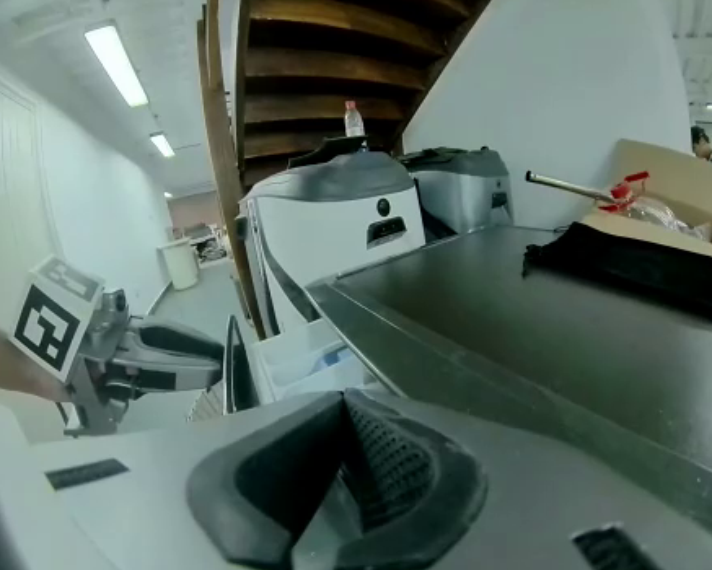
Prompt: Pick the nearer of pixel (546, 368) and pixel (336, 359).
Response: pixel (546, 368)

Prompt: Identify whichever of pixel (157, 78) and pixel (365, 363) lies farther from the camera.
Response: pixel (157, 78)

Prompt: Tell me if pixel (162, 254) is farther away than pixel (321, 96). Return a boolean.
Response: true

Prompt: Determine the distance from pixel (157, 78) to pixel (336, 359). A rough figure will do.
Response: about 3.1 m

Prompt: What is the distance between pixel (365, 363) and pixel (321, 96), measured point to point? A rough figure will do.
Response: about 1.6 m

Prompt: How far off is pixel (197, 233) from whoever took this picture? A rough figure will do.
Response: about 4.0 m

Prompt: Pixel (197, 233) to pixel (162, 254), how far? A rough figure will do.
Response: about 0.8 m

